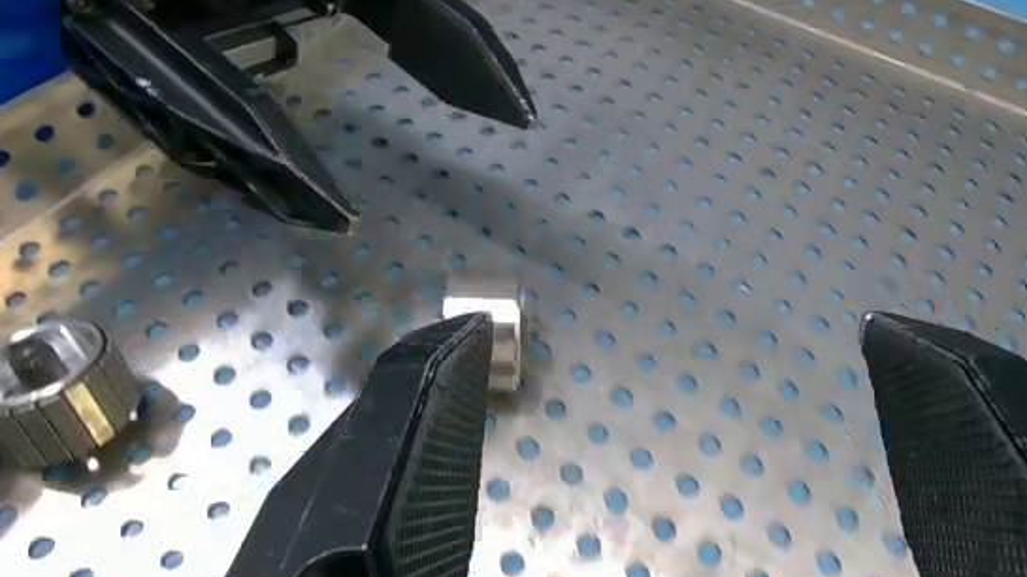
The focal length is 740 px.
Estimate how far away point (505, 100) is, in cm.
19.7
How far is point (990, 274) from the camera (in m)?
0.28
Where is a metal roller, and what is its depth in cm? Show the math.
Pixel: (68, 391)
Opposite edges: (69, 319), (69, 461)
Apparent span = 461 - 319 = 142 px
Real span ≈ 3.8 cm
Distance = focal length × real span / apparent span = 740 × 3.8 / 142 = 19.8 cm
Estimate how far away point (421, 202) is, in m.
0.27
